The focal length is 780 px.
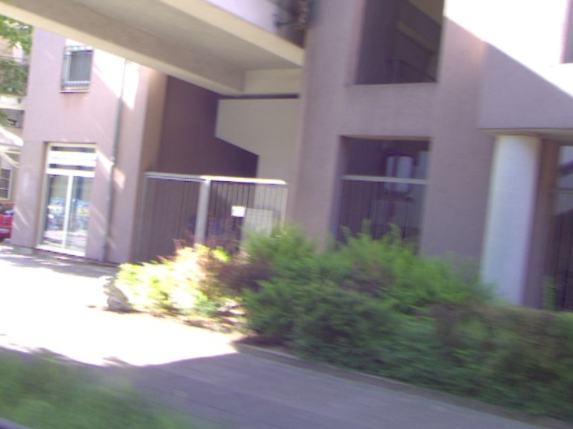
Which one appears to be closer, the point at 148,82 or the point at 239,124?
the point at 148,82

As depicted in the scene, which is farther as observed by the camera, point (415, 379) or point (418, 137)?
point (418, 137)

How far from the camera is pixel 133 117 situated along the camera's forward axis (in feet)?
57.3

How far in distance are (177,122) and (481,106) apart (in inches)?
374

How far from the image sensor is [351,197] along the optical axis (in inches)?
546

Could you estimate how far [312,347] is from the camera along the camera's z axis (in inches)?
312

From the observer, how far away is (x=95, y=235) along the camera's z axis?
17.9m

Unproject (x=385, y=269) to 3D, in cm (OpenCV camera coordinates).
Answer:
(115, 65, 960)

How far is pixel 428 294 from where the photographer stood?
872 centimetres

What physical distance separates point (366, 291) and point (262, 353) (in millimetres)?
1548

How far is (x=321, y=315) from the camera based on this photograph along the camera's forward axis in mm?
7850

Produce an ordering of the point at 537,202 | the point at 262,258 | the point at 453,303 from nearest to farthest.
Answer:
the point at 453,303
the point at 262,258
the point at 537,202

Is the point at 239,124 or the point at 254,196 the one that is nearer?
the point at 239,124

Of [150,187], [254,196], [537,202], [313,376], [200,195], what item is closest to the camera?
[313,376]

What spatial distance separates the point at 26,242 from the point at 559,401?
603 inches

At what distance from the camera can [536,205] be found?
1078 cm

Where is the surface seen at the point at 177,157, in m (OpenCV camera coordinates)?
(-2.71, -1.36, 19.10)

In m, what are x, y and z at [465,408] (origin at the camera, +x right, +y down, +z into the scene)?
(1.51, 1.62, 6.93)

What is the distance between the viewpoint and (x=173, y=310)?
33.4ft

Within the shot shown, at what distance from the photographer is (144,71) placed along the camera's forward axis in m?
17.4

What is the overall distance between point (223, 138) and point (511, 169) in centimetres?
946

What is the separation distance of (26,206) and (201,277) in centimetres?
1122

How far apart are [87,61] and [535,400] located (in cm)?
1439
